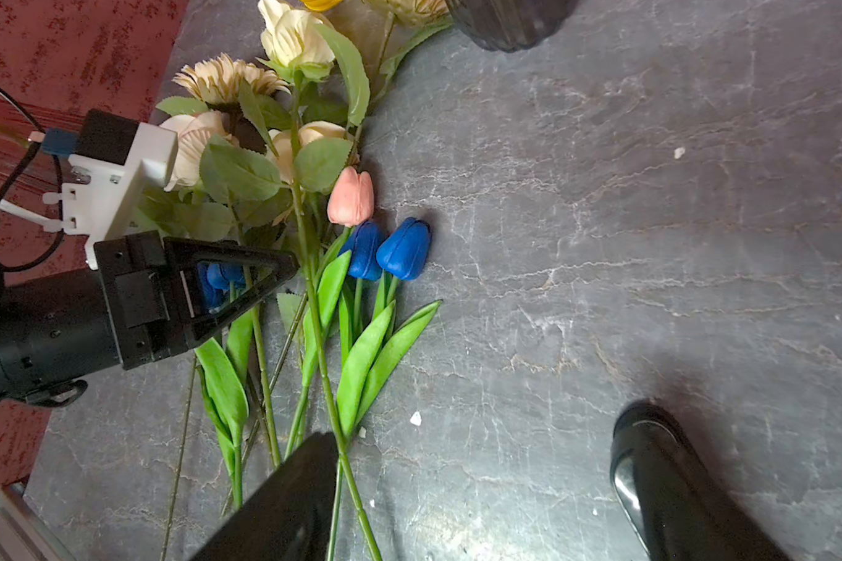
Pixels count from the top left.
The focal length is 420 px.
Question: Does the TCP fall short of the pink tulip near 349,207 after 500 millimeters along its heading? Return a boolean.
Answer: False

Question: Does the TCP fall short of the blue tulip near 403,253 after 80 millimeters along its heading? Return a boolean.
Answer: True

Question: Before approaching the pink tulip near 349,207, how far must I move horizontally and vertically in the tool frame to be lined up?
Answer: Left 10.6 centimeters, down 5.0 centimeters.

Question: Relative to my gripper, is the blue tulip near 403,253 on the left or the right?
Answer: Left.

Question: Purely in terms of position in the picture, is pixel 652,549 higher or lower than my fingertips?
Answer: Lower.

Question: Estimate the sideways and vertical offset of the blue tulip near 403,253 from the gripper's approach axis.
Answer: Left 5.7 centimeters, down 6.4 centimeters.

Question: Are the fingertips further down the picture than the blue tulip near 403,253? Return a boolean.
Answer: True.

